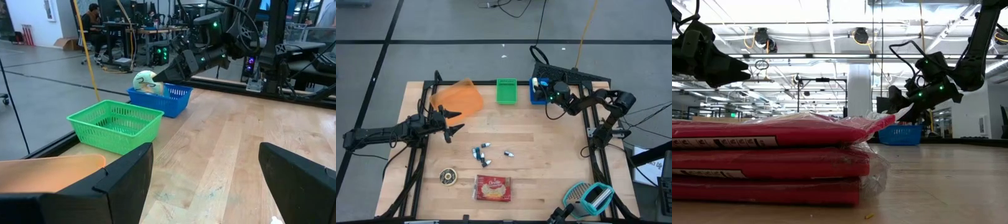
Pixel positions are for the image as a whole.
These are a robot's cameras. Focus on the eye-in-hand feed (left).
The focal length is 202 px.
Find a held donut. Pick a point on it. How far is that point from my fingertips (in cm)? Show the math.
Where the fingertips would meet: at (205, 149), depth ≈ 11.0 cm
Held donut: at (144, 81), depth ≈ 52.3 cm
Ahead = object depth - fingertip depth = 52.3 - 11.0 = 41.3 cm
Right of the fingertips ≈ -12.0 cm
Down from the fingertips ≈ -10.5 cm
Straight-line distance = √(ahead² + right² + down²) = √(41.3² + (-12.0)² + (-10.5)²) = 44.3 cm
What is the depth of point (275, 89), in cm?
69.3
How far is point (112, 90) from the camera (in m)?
2.970
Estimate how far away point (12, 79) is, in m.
3.254
